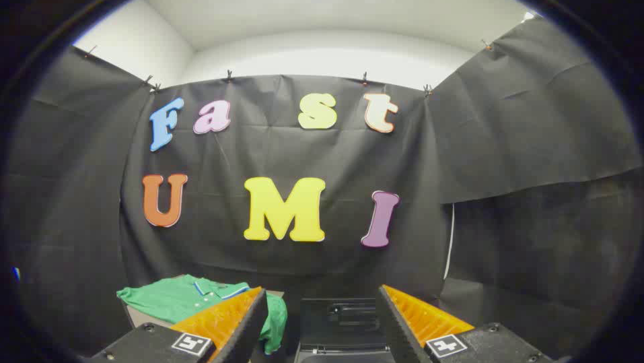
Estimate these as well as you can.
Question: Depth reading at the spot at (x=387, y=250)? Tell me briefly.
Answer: The camera is 92.6 cm from the spot at (x=387, y=250).

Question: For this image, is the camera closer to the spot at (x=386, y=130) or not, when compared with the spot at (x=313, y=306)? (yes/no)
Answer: no

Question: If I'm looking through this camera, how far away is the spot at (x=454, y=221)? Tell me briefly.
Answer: It's roughly 89.5 cm from the lens.

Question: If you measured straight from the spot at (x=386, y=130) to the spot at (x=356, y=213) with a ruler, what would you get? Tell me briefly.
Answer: ~47.9 cm

